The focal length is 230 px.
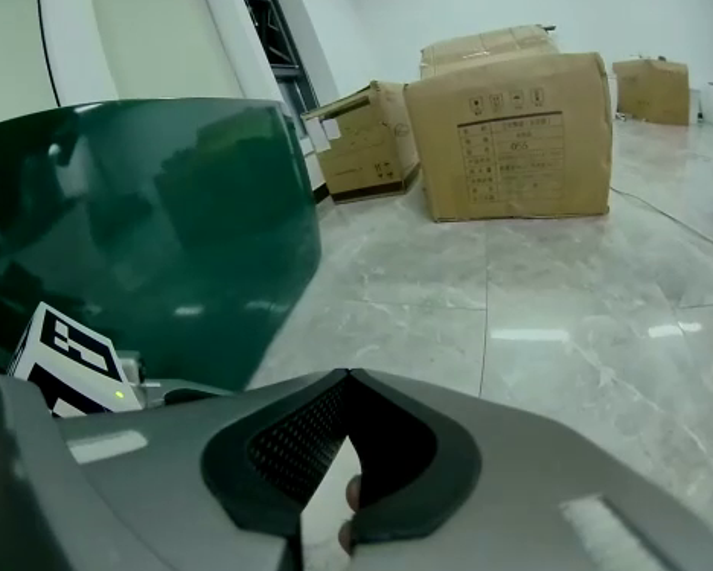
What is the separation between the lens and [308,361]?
46.6 centimetres

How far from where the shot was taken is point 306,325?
55.4cm

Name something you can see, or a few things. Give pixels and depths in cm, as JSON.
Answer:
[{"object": "dark green bathtub", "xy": [160, 227], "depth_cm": 26.3}]

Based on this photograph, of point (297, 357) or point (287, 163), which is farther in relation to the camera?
point (287, 163)

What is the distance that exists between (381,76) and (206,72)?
2201 mm

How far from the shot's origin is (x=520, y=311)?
38.3cm

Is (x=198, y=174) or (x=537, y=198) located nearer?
(x=198, y=174)

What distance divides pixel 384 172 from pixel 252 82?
979mm

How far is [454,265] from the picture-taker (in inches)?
21.42

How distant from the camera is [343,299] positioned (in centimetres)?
58.8

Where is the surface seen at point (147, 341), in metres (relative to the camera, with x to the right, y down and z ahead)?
(-0.287, 0.085, 0.253)

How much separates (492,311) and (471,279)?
0.338 ft

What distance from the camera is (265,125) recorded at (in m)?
0.445

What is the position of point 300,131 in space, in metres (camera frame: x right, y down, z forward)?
(-0.469, -1.284, 1.664)

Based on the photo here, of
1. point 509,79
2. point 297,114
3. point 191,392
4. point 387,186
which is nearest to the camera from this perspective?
point 191,392

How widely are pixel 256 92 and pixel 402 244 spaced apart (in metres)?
1.269

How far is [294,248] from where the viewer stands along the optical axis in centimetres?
60.8

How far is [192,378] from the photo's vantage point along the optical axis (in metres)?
0.328
